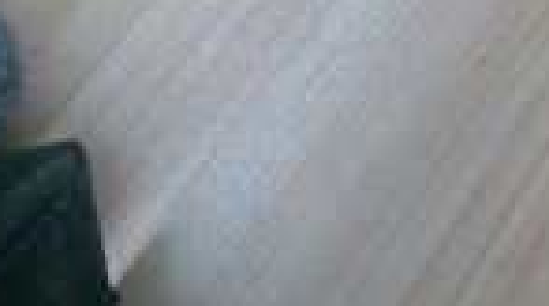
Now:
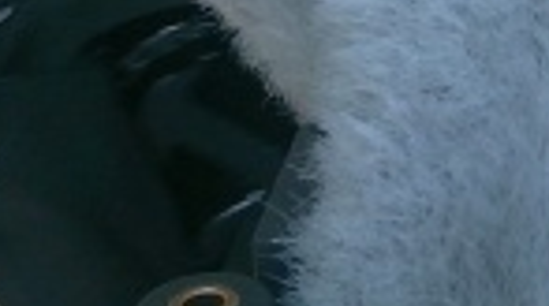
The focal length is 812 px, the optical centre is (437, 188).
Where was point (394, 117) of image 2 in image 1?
out of view
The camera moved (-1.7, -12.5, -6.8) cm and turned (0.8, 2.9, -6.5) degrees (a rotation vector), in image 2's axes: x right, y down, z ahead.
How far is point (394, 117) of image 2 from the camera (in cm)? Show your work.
In image 1: out of view, so can't triangulate
Depth ≈ 8.1 cm
